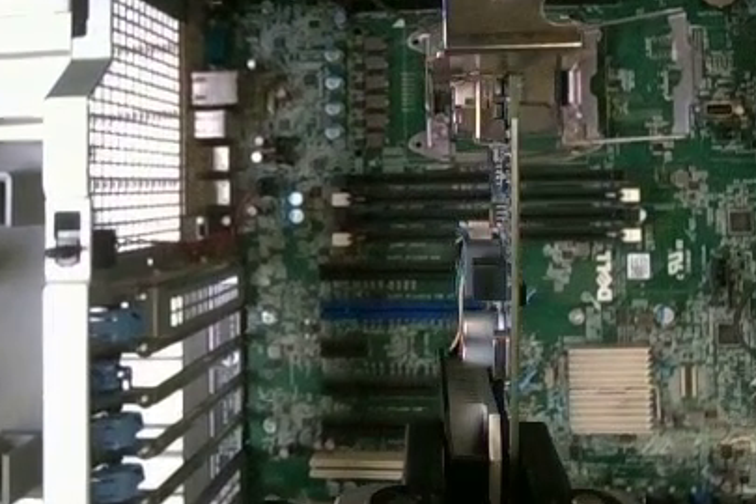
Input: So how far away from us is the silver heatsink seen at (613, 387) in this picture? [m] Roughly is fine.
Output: It's roughly 0.38 m from the lens.
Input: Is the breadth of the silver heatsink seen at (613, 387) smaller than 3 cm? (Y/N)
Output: N.
